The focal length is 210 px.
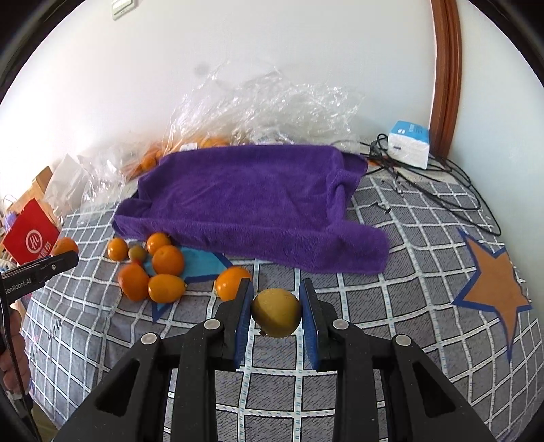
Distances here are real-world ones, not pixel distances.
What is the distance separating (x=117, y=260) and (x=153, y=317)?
11.7 cm

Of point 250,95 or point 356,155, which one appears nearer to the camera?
point 356,155

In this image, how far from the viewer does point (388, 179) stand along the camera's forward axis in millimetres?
305

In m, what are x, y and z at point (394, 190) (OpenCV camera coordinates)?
(0.184, -0.063, 0.284)

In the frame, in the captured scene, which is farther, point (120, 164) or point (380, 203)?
point (120, 164)

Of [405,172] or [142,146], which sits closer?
[405,172]

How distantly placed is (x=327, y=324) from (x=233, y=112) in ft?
1.51

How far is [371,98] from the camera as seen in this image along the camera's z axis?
0.39m

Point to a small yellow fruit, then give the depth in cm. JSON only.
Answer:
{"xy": [276, 313], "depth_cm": 9.6}

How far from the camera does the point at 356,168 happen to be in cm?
31.9

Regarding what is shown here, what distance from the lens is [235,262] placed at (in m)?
0.23

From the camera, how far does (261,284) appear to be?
20.5cm

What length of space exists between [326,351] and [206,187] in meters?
0.32

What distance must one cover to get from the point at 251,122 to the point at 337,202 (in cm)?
28.1

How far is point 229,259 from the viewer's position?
0.753 ft

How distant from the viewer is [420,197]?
10.79 inches

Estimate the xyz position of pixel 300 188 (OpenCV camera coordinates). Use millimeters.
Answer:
(35, -62, 298)

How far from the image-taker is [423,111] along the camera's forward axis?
0.39m
